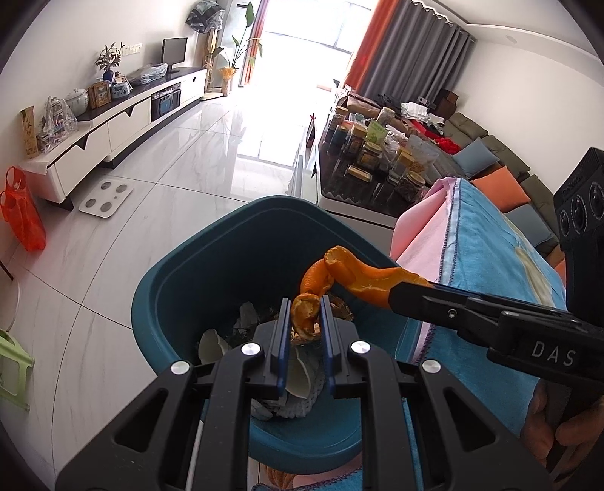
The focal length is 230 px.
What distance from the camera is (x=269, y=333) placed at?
91 millimetres

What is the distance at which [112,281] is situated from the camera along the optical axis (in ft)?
2.260

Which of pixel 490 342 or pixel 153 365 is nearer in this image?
pixel 490 342

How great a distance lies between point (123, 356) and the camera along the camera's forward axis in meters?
0.540

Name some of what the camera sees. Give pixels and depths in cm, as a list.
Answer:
- teal bin [211,261]: 19.4 cm

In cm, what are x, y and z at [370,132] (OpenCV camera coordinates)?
(31.8, -53.7, 100.7)

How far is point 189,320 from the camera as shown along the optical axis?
8.15 inches

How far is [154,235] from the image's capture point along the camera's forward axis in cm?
89.9

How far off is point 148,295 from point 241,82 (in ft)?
11.621

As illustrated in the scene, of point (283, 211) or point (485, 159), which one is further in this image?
point (485, 159)

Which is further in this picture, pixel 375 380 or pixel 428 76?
pixel 428 76

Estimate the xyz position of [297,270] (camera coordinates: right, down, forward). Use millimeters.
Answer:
(-8, 31, 263)

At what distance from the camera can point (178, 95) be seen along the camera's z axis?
4.967 ft

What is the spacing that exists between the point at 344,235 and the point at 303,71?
3822 millimetres

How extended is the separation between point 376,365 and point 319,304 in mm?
53

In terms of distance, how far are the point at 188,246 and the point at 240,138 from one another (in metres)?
1.848

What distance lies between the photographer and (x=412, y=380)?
0.206 feet

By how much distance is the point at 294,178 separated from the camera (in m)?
1.533
